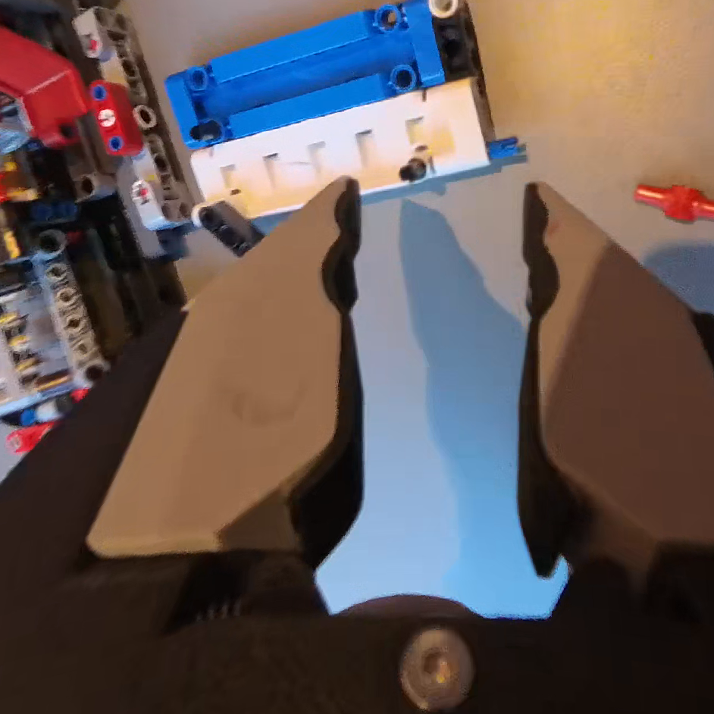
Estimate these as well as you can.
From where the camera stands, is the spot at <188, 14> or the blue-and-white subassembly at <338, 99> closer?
the blue-and-white subassembly at <338, 99>
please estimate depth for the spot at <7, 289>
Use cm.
18.3 cm
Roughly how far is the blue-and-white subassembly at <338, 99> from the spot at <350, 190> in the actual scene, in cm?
5.9 cm
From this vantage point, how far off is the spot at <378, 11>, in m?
0.152 m
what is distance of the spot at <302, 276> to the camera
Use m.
0.101 m
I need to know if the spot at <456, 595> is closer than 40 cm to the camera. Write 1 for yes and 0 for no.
1
